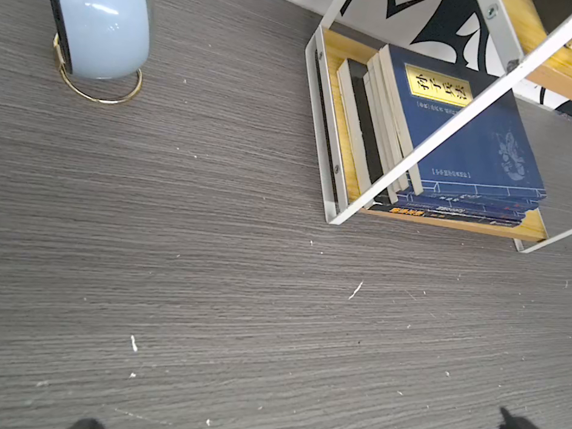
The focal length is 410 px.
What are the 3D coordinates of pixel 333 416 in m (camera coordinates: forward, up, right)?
(0.305, -0.142, 0.037)

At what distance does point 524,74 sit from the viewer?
0.702ft

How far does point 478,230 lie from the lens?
42.9 cm

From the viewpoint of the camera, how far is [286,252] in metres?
0.344

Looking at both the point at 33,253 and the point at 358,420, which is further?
the point at 358,420

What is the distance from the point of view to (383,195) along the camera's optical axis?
34.9 cm

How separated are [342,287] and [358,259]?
35 millimetres

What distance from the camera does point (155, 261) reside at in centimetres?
29.1

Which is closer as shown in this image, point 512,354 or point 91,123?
point 91,123

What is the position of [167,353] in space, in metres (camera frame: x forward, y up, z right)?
(0.270, -0.085, -0.077)

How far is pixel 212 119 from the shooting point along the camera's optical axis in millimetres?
364

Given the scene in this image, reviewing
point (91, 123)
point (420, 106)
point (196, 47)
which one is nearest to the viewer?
point (91, 123)

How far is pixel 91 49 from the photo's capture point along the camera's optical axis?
26.2 centimetres

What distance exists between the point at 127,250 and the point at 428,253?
0.294 metres

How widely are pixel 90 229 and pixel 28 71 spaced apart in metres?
0.124

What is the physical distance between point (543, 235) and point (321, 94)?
0.300m

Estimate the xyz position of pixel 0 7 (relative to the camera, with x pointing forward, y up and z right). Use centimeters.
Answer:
(31.4, 14.6, -21.6)

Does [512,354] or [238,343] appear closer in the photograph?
[238,343]

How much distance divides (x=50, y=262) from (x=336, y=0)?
0.338m

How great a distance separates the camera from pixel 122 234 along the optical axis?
28.8 cm

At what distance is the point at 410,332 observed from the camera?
371 millimetres

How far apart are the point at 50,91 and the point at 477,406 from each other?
436 millimetres

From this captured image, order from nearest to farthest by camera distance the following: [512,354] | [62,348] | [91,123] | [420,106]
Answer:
[62,348] < [91,123] < [420,106] < [512,354]
